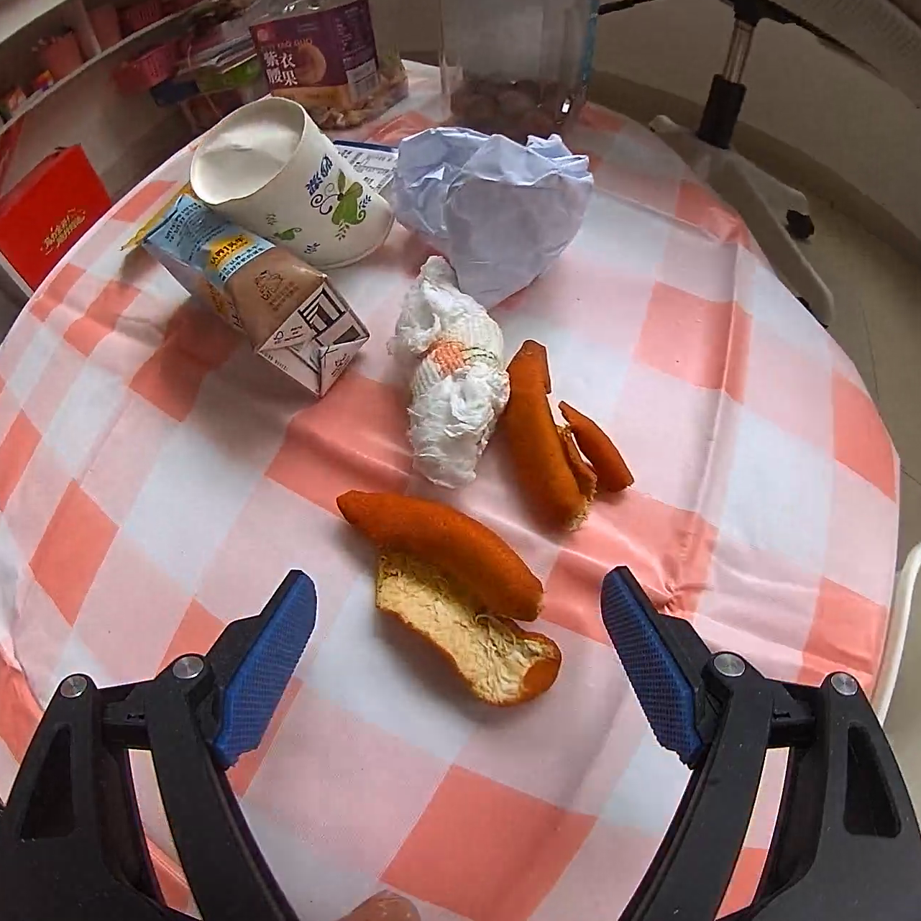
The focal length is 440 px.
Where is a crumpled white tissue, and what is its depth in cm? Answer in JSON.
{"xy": [454, 388], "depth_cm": 13.6}
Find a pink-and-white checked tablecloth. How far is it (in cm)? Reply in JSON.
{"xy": [719, 388], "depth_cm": 16.3}
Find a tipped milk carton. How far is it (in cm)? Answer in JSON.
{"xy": [267, 303], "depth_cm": 12.6}
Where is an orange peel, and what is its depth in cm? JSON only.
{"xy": [460, 598], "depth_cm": 13.6}
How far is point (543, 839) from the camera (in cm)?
10.4
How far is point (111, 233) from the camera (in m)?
0.253
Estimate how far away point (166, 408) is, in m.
0.174
